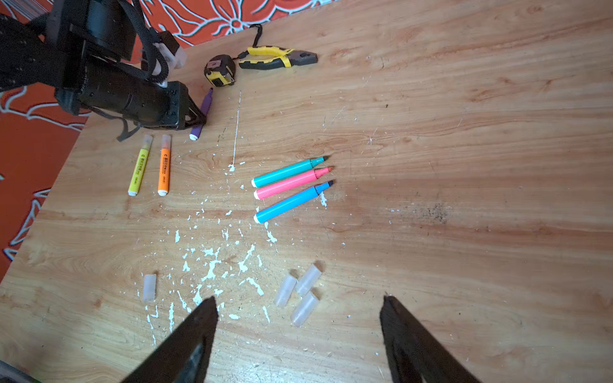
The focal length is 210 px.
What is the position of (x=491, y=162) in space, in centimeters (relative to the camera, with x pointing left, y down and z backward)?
(-22.4, -2.5, -24.9)

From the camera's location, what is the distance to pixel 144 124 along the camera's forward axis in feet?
1.110

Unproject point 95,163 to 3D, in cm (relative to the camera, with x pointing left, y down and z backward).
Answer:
(50.6, -5.0, -53.1)

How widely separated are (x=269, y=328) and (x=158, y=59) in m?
0.395

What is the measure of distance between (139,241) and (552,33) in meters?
0.689

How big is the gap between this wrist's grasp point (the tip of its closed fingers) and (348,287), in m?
0.177

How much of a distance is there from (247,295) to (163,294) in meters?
0.147

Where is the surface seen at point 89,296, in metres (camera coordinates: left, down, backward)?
(0.370, 0.185, -0.378)

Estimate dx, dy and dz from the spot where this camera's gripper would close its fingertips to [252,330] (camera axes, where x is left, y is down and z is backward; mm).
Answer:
(57, 119, -173)

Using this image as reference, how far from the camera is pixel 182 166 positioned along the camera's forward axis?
16.64 inches

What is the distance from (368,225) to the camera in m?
0.268

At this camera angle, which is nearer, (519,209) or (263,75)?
(519,209)

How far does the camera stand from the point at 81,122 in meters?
0.665

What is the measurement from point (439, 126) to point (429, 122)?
0.53 inches

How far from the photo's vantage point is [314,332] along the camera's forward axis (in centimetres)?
24.5

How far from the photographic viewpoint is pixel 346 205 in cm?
28.6

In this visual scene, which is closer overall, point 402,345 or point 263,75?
point 402,345

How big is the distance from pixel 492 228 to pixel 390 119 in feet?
0.568

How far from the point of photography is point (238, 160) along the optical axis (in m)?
0.380

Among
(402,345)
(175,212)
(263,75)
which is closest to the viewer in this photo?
(402,345)

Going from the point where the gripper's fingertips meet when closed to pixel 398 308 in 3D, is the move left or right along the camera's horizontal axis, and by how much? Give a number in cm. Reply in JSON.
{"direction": "right", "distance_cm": 3.9}

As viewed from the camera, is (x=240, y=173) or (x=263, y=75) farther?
(x=263, y=75)

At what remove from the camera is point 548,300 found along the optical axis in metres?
0.194

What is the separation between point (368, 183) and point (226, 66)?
0.370 meters

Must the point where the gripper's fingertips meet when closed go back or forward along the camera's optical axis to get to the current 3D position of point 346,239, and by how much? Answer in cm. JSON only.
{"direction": "forward", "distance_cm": 17.6}

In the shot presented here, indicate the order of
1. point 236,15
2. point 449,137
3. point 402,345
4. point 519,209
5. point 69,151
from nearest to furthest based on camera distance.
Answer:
point 402,345
point 519,209
point 449,137
point 236,15
point 69,151

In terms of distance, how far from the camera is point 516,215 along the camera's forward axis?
0.223m
